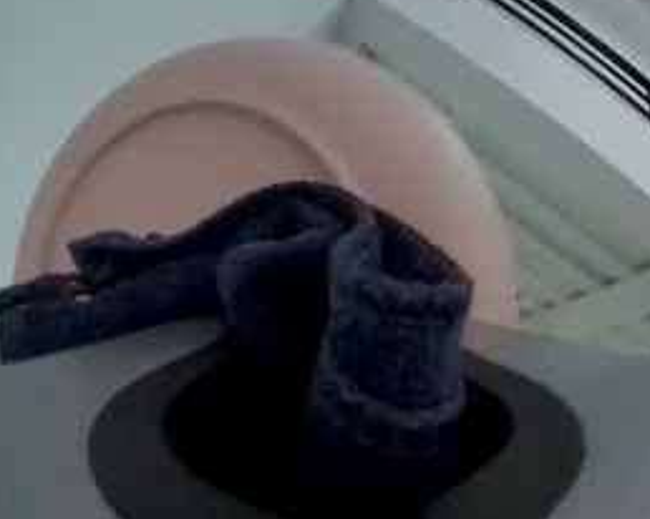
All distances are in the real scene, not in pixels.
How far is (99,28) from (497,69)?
1226 mm

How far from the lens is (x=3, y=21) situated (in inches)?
10.77

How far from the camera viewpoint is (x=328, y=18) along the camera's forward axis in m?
1.11

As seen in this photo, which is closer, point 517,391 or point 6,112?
point 517,391

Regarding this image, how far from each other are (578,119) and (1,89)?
1.59m

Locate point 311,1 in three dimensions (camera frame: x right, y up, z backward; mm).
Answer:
(-42, 720, -899)

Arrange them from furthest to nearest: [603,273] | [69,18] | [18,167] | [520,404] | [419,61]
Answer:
[603,273]
[419,61]
[18,167]
[69,18]
[520,404]

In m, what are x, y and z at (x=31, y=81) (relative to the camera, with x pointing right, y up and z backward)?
(-0.374, 0.192, -0.370)

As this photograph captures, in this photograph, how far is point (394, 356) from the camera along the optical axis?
0.252ft

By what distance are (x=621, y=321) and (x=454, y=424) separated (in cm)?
257.4

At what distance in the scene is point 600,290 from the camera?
189.1 cm

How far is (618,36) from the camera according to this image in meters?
2.32

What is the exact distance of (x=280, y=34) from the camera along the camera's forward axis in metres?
0.90

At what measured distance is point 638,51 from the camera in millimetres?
2400

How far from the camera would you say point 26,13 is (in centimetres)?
29.0

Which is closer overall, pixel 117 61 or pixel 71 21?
pixel 71 21

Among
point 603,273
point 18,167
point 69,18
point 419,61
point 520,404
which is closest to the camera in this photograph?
point 520,404

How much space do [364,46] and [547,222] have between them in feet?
4.25

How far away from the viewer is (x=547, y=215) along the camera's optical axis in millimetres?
1768

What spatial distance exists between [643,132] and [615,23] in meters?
2.13

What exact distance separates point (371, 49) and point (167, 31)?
96.1 centimetres

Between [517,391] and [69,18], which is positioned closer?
[517,391]

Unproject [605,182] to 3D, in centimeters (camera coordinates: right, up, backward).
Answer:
(105.4, 21.6, -123.1)
